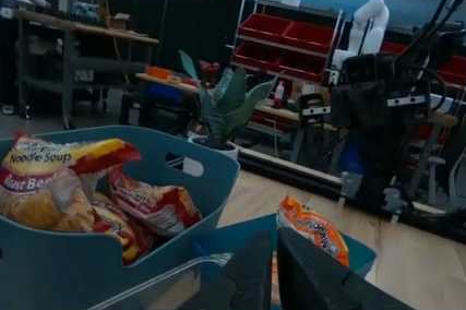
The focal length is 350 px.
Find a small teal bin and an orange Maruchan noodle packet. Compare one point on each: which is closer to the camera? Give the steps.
Small teal bin: pixel (59, 271), depth: about 23.5 cm
Orange Maruchan noodle packet: pixel (296, 216), depth: about 39.6 cm
Depths: 23.5 < 39.6
Closer: small teal bin
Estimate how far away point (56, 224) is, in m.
0.27
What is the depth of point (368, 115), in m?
0.48
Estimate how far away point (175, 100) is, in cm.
267.3
